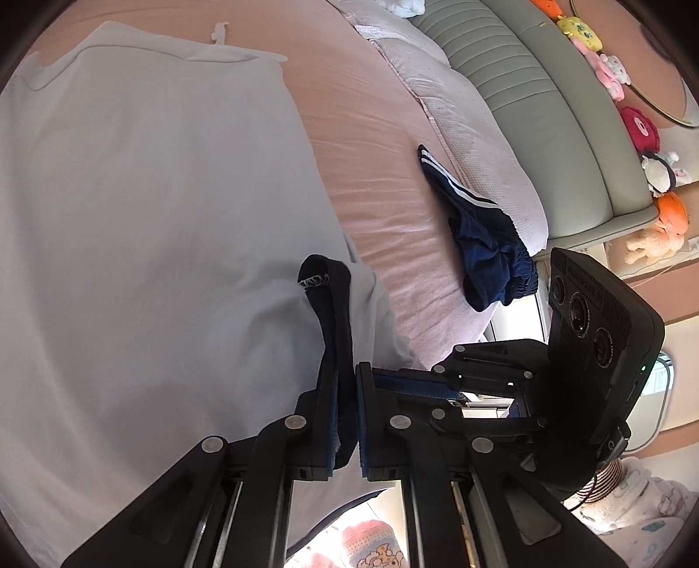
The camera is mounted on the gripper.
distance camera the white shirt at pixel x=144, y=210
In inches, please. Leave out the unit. 5
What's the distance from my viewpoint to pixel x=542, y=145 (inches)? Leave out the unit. 23
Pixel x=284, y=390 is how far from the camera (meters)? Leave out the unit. 0.14
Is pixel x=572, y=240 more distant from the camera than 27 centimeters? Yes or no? yes
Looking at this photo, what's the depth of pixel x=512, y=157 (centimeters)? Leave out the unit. 61
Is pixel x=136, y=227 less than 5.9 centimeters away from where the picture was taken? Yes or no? no
